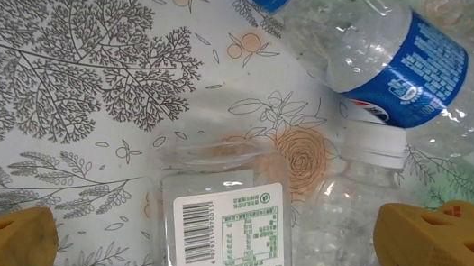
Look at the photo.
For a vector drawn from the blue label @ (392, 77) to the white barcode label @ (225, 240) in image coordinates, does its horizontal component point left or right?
Left.
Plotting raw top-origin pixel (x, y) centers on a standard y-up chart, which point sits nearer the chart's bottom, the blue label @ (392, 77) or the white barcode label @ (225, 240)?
The blue label.
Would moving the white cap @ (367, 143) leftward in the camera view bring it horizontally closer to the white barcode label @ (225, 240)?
Yes.
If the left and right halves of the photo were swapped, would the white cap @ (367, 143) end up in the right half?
No.
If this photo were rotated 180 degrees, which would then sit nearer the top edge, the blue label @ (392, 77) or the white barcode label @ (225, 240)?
The white barcode label.
